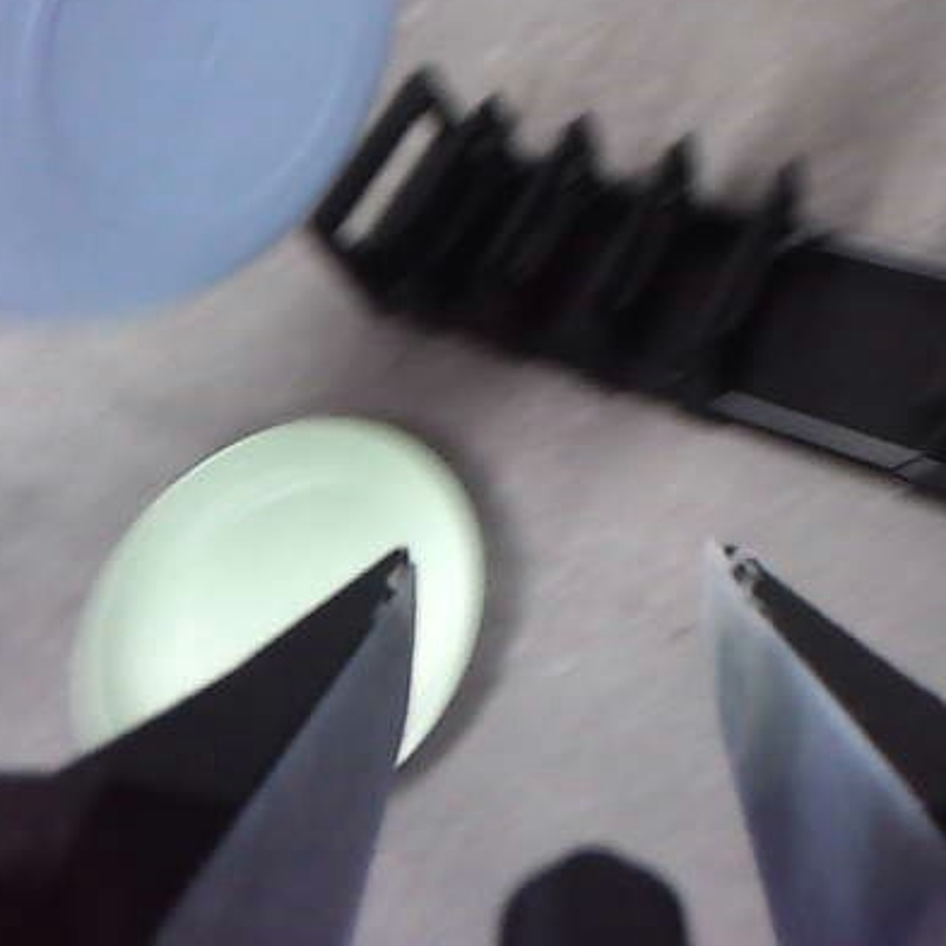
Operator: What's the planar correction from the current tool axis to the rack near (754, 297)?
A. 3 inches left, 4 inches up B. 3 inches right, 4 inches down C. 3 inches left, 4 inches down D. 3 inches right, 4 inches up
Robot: B
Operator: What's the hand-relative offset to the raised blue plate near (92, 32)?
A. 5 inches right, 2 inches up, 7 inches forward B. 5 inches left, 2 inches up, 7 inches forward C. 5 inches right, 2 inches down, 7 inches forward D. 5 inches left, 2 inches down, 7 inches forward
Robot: B
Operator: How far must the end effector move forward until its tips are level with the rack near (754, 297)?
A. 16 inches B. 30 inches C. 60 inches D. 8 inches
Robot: A
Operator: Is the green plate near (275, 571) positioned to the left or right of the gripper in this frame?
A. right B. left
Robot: B
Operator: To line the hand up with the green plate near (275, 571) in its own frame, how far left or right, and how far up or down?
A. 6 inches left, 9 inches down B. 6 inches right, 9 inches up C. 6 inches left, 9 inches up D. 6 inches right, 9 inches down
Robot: A
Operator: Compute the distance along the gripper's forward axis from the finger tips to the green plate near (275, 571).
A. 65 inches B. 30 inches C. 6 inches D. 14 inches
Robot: D
